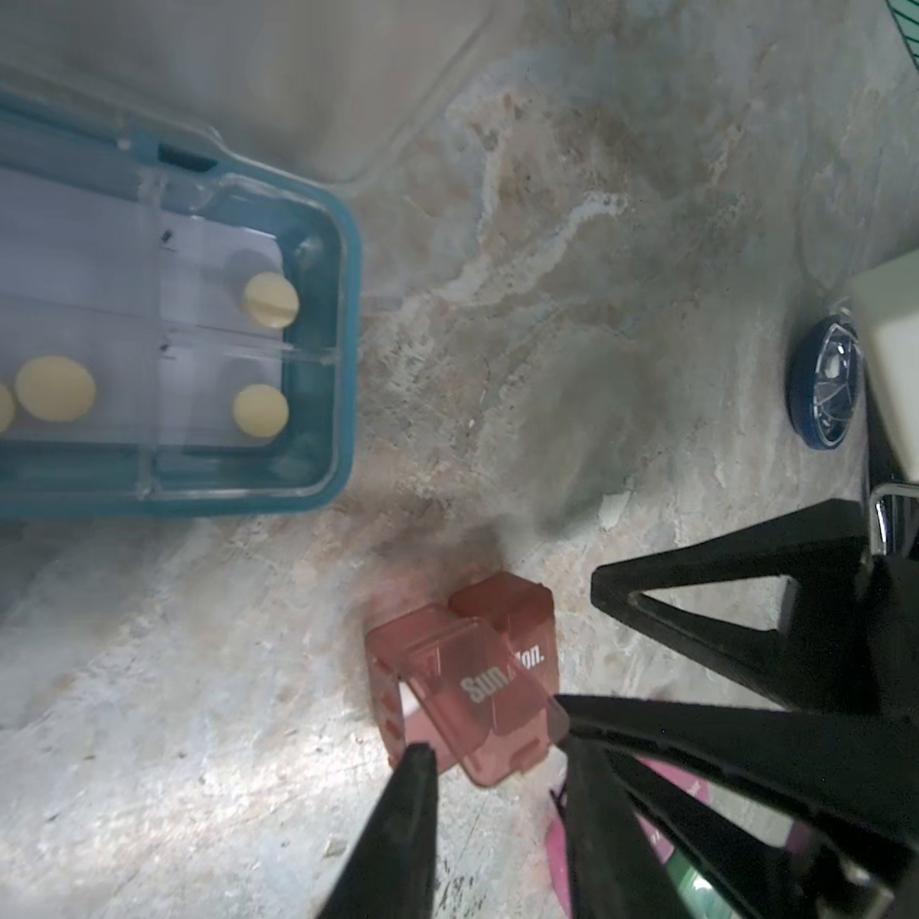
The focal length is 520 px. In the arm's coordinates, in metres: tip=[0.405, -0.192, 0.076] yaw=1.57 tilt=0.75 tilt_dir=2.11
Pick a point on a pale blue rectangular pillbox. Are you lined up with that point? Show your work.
Pale blue rectangular pillbox: pixel (93, 318)
Spot straight below the gripper: (353, 631)
Error right in the picture ≈ -0.053 m
Error up in the picture ≈ 0.076 m
Picture right, in the arm's axes = (cos(yaw), sin(yaw)) = (cos(1.57), sin(1.57)) = (0.001, 1.000)
Picture up, in the arm's axes = (-sin(yaw), cos(yaw)) = (-1.000, 0.001)
Move = error right × picture right + error up × picture up = -0.053 × (0.001, 1.000) + 0.076 × (-1.000, 0.001) = (-0.076, -0.053) m
Goal = tip + move = (0.405, -0.192) + (-0.076, -0.053) = (0.329, -0.245) m
Length of the move = √((-0.076)² + (-0.053)²) = 0.093 m
Lined up (within 0.02 m)? 0.093 ≥ 0.02, so no
